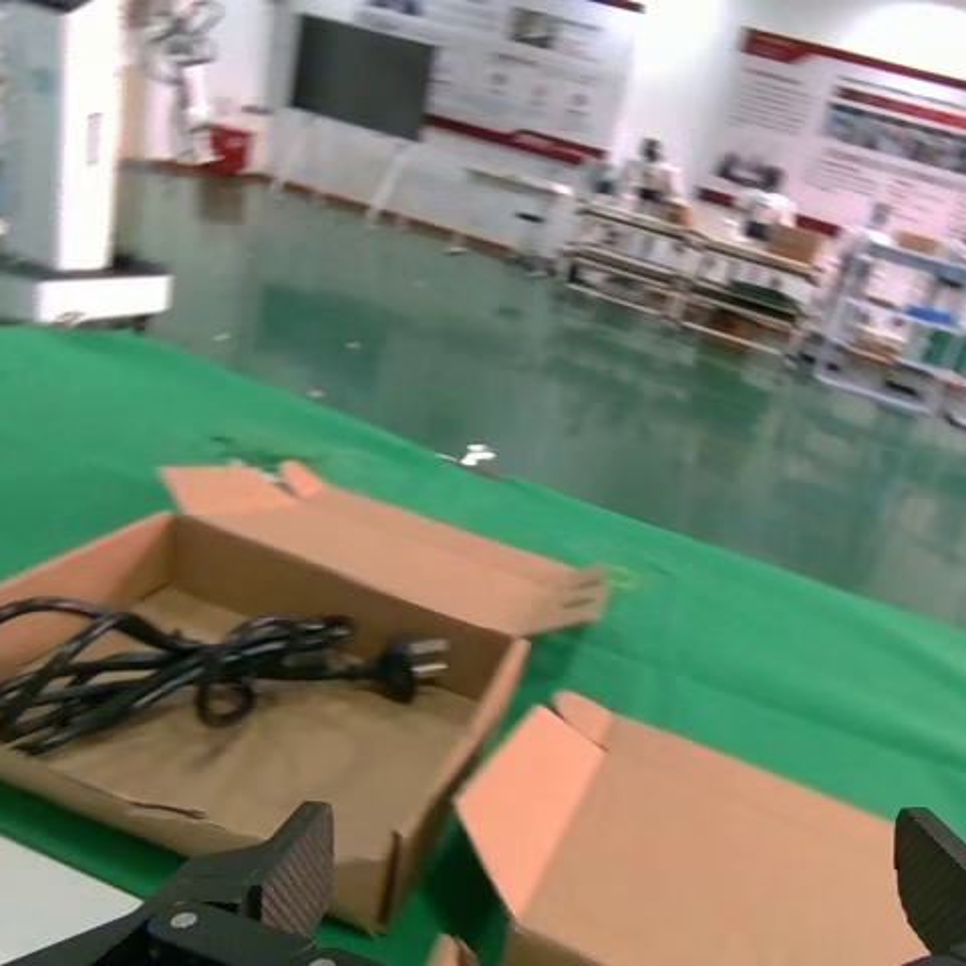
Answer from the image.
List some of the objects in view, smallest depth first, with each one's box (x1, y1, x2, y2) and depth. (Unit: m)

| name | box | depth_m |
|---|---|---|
| open cardboard box | [457, 694, 926, 966] | 0.366 |
| white wall poster | [356, 0, 642, 163] | 6.043 |
| metal rack | [559, 203, 817, 354] | 6.068 |
| black display screen | [290, 14, 435, 141] | 6.264 |

